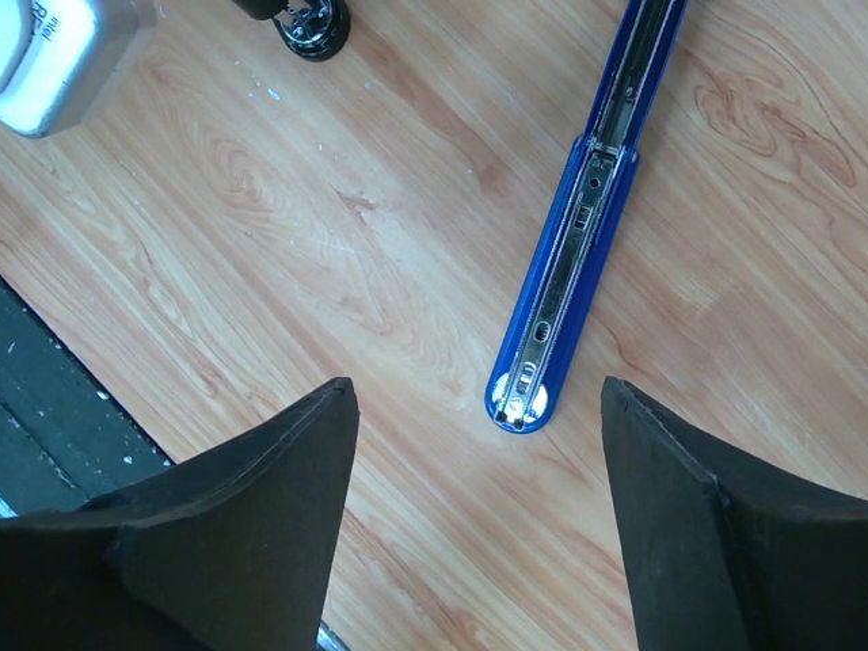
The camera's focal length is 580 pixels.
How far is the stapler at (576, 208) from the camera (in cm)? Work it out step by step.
Real size ≈ 3.1 cm
Edge pixels: (554, 201), (618, 223)
Size in the image = √((618 − 554)² + (223 − 201)²) = 68 px
Depth = focal length × real size / size in the image = 580 × 3.1 / 68 = 26.4 cm
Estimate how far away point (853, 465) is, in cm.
27.9
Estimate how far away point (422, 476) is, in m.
0.328
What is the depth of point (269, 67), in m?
0.308
